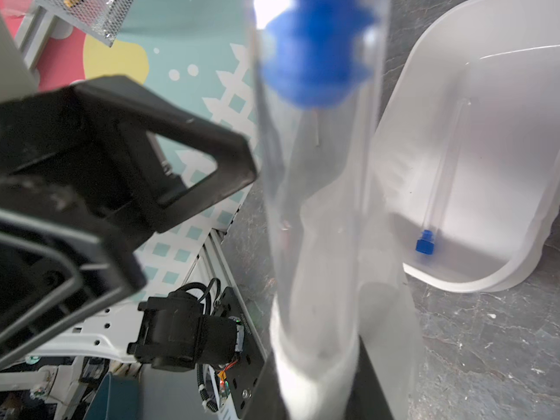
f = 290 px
For the blue cap at pixel (427, 241) to come early in a sideways sweep across the picture, which side should the sweep start on, left or right? right
Would a sideways shift to the camera's right take the gripper toward or away from the blue cap at pixel (427, 241)? toward
Would a gripper nudging the white tray at pixel (519, 51) straight to the image's closest side edge push it left or right? right
